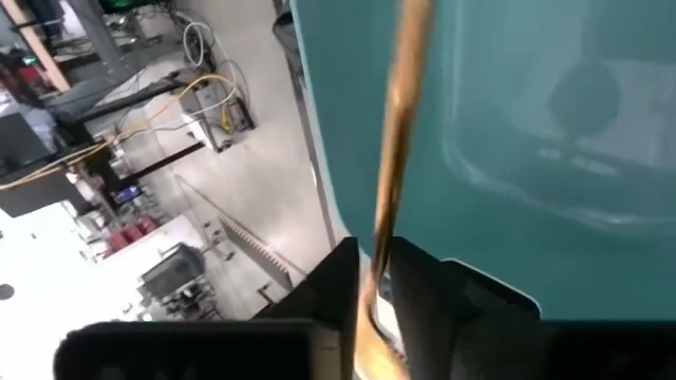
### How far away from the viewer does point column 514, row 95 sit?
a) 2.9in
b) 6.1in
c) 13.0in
b

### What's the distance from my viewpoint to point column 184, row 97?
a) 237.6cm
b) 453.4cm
a

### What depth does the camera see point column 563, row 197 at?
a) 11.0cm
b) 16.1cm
b

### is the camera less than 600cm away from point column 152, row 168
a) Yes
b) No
a

